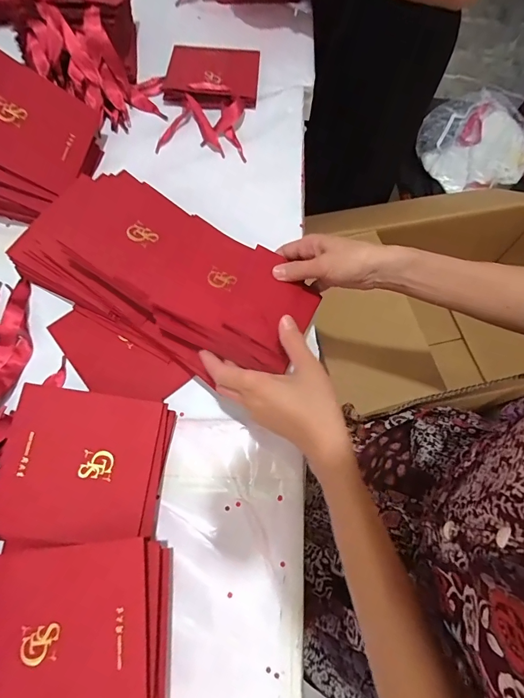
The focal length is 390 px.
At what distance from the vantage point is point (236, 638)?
38.3 centimetres

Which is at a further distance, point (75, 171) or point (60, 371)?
point (75, 171)

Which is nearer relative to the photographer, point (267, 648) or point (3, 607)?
point (3, 607)

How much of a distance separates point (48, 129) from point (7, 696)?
23.03 inches

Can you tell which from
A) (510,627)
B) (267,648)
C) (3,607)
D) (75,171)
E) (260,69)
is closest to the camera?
(510,627)

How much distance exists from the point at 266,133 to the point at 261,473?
1.579 feet

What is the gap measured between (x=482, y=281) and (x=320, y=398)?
0.22m

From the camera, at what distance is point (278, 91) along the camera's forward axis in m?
0.61

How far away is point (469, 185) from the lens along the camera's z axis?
979mm

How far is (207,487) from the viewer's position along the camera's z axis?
1.384ft

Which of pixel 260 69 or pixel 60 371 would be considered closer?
pixel 60 371

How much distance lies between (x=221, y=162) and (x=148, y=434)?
1.284ft

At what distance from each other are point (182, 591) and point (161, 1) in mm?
948

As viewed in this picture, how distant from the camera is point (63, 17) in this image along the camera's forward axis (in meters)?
0.52

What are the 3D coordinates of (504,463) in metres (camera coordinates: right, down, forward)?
(0.167, 0.079, 0.270)

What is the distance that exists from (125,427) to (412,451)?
33.3cm

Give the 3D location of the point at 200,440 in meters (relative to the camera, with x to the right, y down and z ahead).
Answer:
(-0.069, 0.102, 0.441)

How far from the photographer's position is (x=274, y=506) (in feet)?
1.38

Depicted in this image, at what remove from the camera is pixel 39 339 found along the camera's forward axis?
18.56 inches

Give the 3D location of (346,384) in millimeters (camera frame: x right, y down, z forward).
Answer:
(139, 58, 645)

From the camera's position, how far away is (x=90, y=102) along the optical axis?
558mm

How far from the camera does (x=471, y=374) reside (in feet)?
2.87

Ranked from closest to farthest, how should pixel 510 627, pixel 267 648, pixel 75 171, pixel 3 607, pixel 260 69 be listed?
pixel 510 627, pixel 3 607, pixel 267 648, pixel 75 171, pixel 260 69
